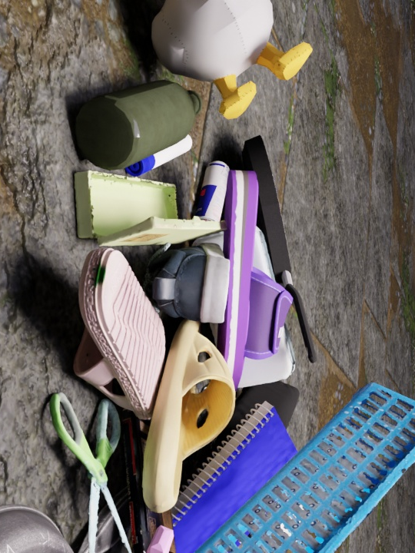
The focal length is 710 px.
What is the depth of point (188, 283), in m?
0.73
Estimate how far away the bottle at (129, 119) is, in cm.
74.6
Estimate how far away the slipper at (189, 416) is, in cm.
75.2
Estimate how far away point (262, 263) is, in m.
0.87
